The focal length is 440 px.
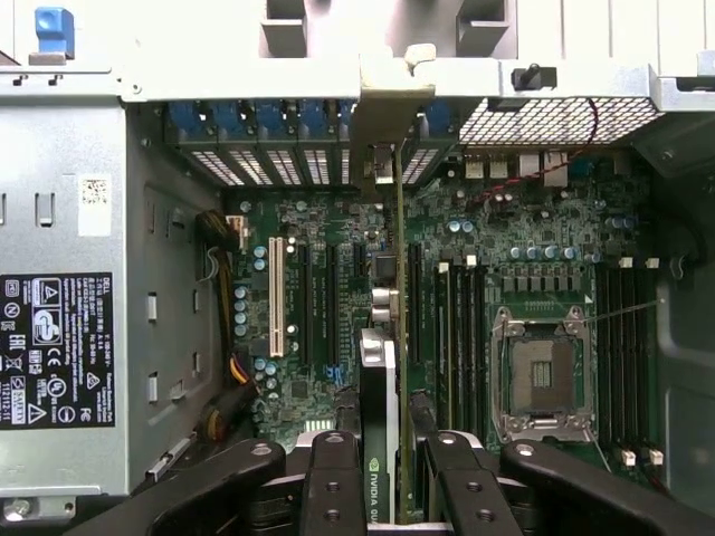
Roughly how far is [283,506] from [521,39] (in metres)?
0.39

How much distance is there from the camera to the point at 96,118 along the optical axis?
7.13 inches

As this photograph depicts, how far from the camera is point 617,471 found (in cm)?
32.6

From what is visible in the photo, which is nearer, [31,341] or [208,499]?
[208,499]

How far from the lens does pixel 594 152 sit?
12.35 inches

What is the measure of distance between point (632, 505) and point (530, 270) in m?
0.27

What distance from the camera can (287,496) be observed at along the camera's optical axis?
9.6cm

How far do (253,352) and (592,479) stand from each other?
263 mm

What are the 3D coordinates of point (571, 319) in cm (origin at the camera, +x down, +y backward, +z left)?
(3.5, -33.1, -16.2)

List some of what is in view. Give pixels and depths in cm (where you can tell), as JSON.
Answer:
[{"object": "gpu", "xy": [379, 414], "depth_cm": 13.1}, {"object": "cpu socket", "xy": [542, 374], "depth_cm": 32.8}, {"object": "end bracket", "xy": [391, 101]}, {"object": "power supply", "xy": [67, 336], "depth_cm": 17.9}]

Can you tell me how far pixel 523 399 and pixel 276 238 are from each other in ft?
0.72

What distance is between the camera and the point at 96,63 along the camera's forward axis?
18.2cm

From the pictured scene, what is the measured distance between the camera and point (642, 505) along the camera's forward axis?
7.9cm

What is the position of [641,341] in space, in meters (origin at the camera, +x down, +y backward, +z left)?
(0.051, -0.330, -0.217)

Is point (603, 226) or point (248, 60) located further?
point (603, 226)

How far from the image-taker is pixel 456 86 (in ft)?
0.60

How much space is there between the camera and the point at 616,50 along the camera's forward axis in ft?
1.18
